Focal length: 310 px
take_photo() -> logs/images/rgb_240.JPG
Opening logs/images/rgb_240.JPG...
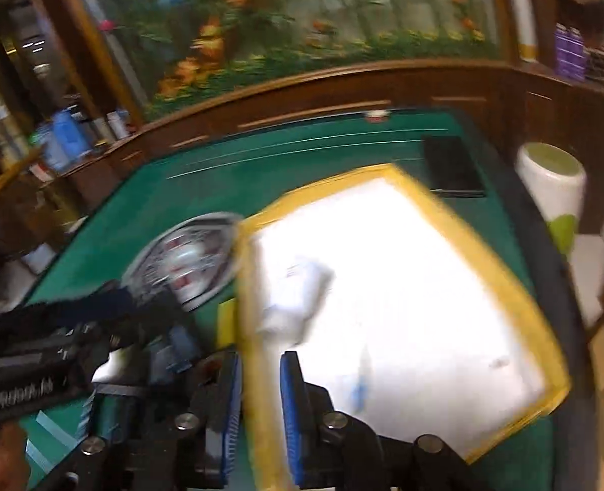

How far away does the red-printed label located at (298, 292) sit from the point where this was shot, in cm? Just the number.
25.0
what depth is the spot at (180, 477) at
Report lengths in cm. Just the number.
5.3
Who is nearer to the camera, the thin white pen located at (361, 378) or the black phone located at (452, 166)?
thin white pen
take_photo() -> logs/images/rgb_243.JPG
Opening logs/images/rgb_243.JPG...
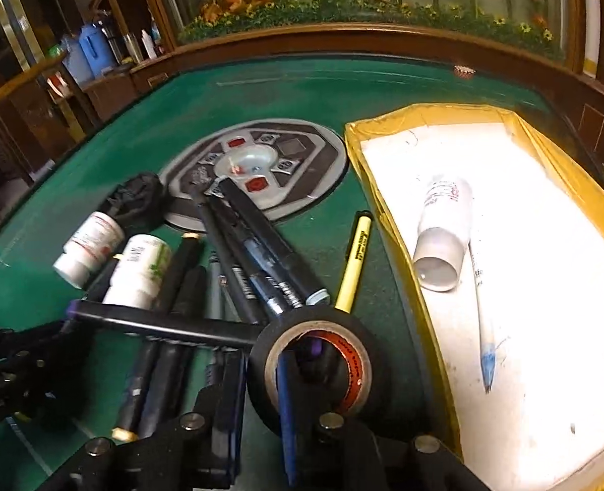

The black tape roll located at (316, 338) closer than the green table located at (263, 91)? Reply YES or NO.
YES
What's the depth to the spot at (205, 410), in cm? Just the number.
7.7
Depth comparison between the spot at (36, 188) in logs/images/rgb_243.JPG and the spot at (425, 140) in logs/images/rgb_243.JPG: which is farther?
spot at (36, 188) in logs/images/rgb_243.JPG
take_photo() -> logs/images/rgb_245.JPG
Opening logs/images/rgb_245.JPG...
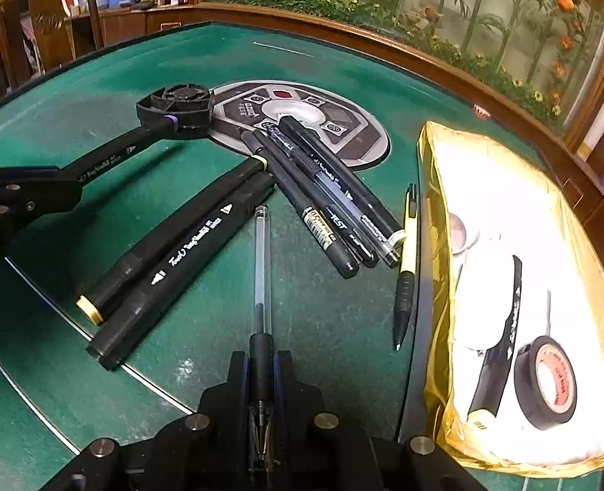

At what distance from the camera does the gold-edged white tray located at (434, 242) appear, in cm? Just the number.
16.7
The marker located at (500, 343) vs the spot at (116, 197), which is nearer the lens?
marker located at (500, 343)
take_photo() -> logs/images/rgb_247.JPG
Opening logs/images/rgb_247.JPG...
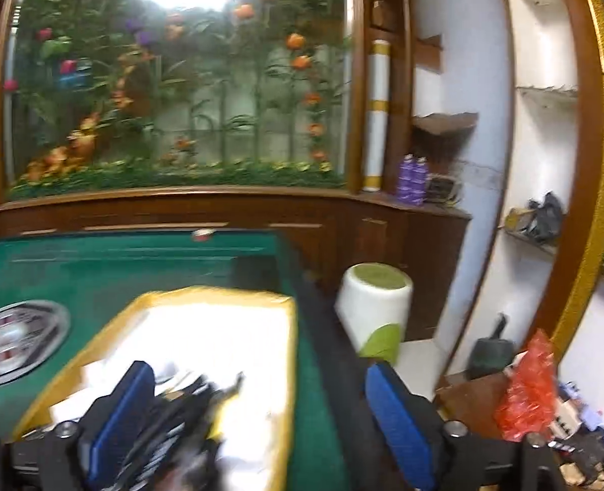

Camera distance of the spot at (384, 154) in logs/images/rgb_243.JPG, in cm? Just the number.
25.8
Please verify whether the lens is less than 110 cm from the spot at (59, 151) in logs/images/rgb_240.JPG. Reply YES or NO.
NO
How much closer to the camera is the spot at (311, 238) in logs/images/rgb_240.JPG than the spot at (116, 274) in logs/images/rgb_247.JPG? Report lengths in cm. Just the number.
12.6
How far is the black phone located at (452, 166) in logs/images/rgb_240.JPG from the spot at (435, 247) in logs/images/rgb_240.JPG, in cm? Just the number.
17.6
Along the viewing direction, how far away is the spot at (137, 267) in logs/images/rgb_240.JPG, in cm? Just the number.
40.0
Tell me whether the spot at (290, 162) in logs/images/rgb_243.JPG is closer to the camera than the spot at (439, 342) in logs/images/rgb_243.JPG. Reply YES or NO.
NO
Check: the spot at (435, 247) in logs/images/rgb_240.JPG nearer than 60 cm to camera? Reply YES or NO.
YES
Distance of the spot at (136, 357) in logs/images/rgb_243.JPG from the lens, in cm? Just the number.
15.0
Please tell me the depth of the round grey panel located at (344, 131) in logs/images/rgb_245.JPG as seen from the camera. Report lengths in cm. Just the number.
28.5
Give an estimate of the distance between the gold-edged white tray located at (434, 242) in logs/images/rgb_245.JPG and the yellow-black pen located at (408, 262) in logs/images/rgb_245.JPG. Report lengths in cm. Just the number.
2.2
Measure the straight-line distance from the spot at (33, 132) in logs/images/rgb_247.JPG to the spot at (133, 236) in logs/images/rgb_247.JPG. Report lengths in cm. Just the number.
116.7
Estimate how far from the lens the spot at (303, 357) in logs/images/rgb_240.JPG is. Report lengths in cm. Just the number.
23.4
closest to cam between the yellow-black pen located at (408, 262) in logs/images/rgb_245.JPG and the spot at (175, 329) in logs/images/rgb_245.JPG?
spot at (175, 329) in logs/images/rgb_245.JPG
